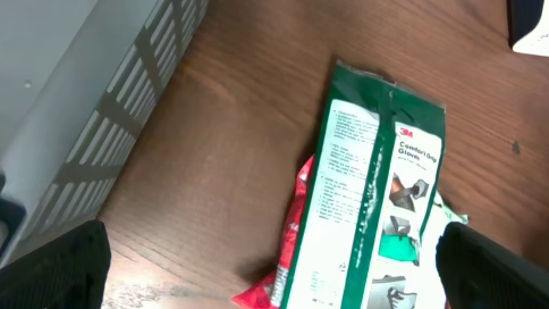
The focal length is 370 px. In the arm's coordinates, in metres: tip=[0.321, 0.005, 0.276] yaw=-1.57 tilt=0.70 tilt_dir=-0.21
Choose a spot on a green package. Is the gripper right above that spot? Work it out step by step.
Green package: pixel (354, 276)
Where the gripper would land: (218, 207)
Error right in the picture: about 0.121 m
Error up in the picture: about -0.058 m
Picture right, in the arm's axes = (cos(yaw), sin(yaw)) = (cos(-1.57), sin(-1.57)) = (0.001, -1.000)
Picture up, in the arm's axes = (-sin(yaw), cos(yaw)) = (1.000, 0.001)
Move = error right * picture right + error up * picture up = 0.121 * (0.001, -1.000) + (-0.058) * (1.000, 0.001) = (-0.058, -0.121) m
Goal = tip + move = (0.321, 0.005) + (-0.058, -0.121) = (0.263, -0.116) m
Length of the move = sqrt((-0.058)^2 + (-0.121)^2) = 0.134 m
Lined up (within 0.02 m)? 0.134 >= 0.02, so no
